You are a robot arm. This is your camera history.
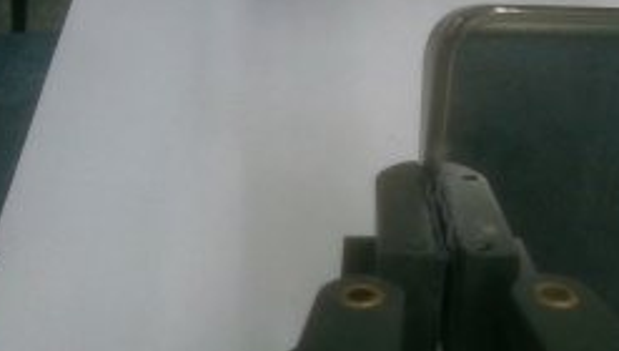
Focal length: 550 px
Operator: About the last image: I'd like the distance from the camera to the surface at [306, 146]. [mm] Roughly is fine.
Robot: 227mm
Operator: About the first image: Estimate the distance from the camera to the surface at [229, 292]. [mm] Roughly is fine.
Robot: 190mm
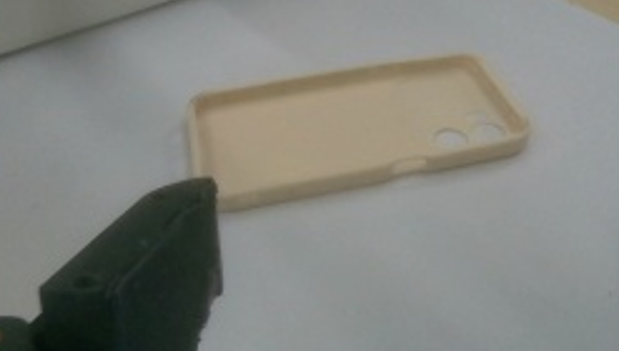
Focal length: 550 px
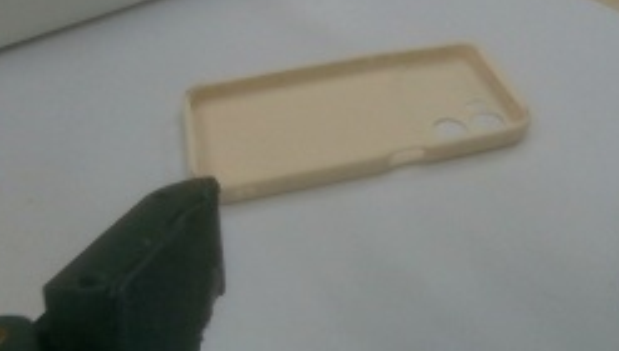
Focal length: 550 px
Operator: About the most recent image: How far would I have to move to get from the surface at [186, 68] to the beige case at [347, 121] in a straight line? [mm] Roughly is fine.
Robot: 105mm
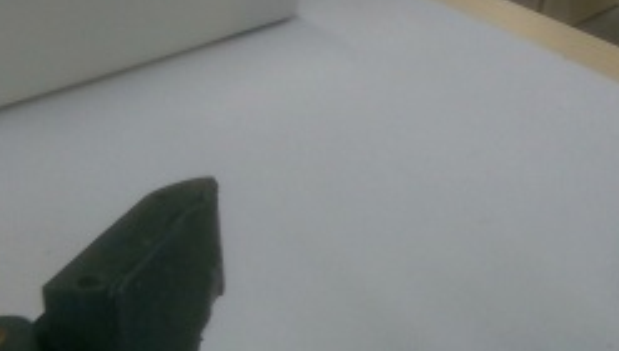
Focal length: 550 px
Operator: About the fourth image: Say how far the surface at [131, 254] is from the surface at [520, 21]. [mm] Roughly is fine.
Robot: 496mm
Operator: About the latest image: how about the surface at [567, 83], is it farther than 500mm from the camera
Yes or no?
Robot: no
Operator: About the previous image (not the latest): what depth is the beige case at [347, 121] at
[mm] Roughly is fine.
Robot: 281mm
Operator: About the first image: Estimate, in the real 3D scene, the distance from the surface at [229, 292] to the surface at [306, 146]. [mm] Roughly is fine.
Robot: 68mm
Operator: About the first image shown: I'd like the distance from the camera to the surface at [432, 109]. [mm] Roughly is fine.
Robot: 108mm
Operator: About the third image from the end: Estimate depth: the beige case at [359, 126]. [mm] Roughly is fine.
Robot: 286mm
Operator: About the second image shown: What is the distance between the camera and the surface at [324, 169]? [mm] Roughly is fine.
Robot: 265mm
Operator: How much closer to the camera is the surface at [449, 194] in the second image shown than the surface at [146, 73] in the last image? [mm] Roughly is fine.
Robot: 134mm
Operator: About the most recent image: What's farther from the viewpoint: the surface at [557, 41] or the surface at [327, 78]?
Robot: the surface at [557, 41]
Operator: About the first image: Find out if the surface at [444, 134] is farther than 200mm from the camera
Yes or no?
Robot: no
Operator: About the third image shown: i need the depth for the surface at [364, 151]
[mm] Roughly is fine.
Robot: 264mm
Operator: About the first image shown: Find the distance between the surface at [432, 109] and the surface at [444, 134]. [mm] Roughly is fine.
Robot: 6mm
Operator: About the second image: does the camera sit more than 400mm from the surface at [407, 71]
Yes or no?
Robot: no
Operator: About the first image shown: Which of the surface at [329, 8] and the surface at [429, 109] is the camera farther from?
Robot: the surface at [329, 8]
